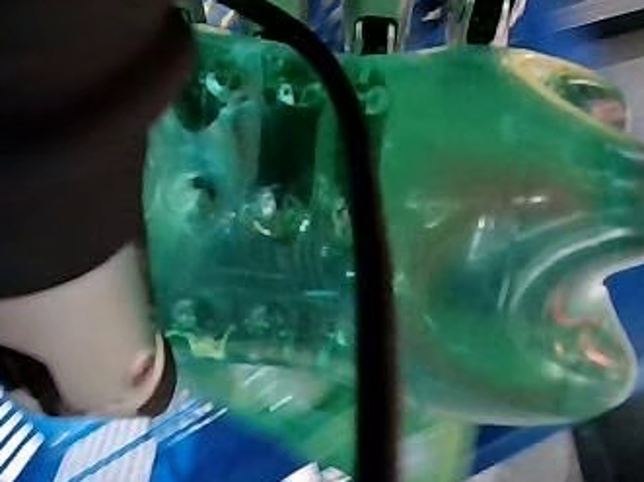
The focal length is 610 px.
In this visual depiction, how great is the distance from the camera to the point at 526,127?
0.345 ft

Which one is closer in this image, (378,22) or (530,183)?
(530,183)

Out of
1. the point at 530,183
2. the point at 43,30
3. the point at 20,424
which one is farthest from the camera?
the point at 20,424

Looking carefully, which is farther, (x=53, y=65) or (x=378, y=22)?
(x=378, y=22)

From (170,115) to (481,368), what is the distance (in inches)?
2.74

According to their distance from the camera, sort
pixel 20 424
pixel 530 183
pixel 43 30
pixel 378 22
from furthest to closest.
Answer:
pixel 20 424 > pixel 378 22 > pixel 530 183 > pixel 43 30

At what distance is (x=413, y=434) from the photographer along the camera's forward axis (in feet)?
0.422

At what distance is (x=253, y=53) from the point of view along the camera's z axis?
10.2 cm

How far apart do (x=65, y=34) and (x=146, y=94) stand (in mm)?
11

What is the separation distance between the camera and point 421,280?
0.347ft

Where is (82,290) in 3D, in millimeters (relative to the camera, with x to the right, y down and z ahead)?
(-28, 6, 70)

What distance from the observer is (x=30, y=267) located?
0.063 m

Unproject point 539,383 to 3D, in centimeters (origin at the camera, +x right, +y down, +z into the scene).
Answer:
(3.9, 2.6, 11.4)

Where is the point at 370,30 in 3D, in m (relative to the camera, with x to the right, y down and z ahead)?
(0.013, -0.056, 0.161)

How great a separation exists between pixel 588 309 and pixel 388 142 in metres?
0.046

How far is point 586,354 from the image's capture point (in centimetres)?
11.5

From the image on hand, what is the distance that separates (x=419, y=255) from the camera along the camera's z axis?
0.105m

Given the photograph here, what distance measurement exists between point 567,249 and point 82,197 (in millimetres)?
78

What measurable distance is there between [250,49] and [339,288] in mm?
43

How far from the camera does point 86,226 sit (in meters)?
0.063

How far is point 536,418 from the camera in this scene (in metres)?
0.121

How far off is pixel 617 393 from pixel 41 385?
100 millimetres

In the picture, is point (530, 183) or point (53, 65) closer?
point (53, 65)
